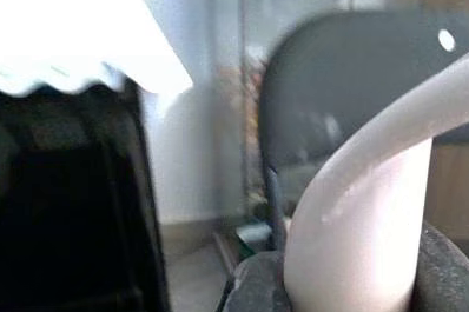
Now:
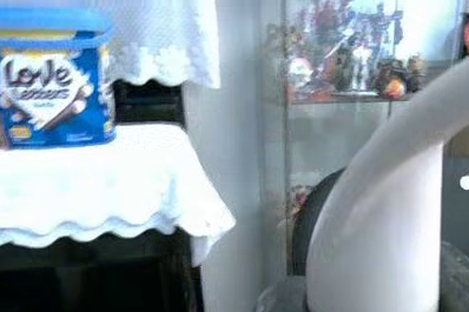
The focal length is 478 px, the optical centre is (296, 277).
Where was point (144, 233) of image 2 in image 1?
[87, 90]
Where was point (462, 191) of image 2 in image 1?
[441, 50]
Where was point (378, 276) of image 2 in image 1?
moved
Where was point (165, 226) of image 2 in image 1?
[108, 81]
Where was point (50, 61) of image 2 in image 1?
out of view
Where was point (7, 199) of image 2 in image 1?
out of view
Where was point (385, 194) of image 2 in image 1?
moved
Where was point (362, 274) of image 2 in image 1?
moved
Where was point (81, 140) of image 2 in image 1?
out of view
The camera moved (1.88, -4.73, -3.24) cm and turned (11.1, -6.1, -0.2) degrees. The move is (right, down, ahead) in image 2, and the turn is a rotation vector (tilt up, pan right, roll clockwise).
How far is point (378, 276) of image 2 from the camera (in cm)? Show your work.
Same point in image 1: it moved, so can't triangulate
Depth ≈ 6.6 cm
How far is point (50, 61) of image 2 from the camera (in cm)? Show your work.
Same point in image 1: out of view, so can't triangulate
Depth ≈ 59.6 cm
